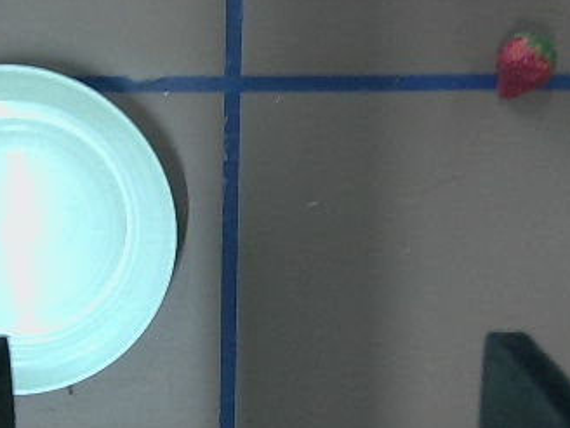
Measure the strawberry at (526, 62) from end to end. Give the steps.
True size ~ 3.3 cm
Edges: (526, 33), (526, 91)
Size in the image = 91 - 33 = 58 px
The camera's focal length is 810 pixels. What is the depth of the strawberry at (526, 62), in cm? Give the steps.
Depth = focal length * true size / size in the image = 810 * 3.3 / 58 = 46.1 cm
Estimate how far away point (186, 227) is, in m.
0.501
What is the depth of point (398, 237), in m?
0.502
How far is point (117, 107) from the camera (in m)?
0.490
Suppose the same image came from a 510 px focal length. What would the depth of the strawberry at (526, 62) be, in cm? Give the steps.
Depth = focal length * true size / size in the image = 510 * 3.3 / 58 = 29.0 cm
